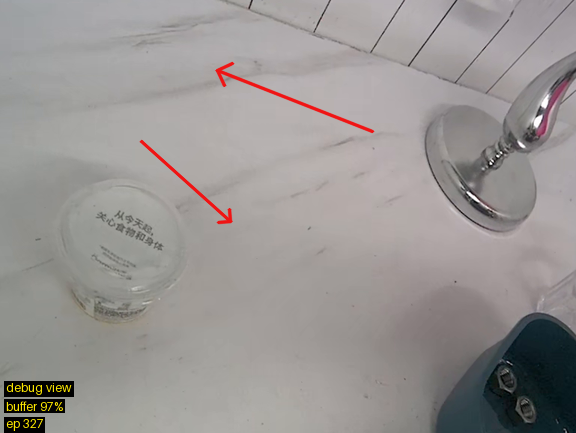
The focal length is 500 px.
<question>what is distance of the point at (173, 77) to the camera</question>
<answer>Approximately 17.6 in</answer>
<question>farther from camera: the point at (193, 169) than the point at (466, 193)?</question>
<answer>Nope</answer>
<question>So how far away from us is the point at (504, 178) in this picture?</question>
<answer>Approximately 22.2 in</answer>
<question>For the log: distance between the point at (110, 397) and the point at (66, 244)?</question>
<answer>Approximately 3.5 in</answer>
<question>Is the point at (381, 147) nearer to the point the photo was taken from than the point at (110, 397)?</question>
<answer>Nope</answer>
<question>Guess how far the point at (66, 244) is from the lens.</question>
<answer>Approximately 10.8 in</answer>
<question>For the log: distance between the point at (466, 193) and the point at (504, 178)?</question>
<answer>Approximately 2.8 in</answer>
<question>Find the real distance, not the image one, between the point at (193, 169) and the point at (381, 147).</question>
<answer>Approximately 8.2 in</answer>
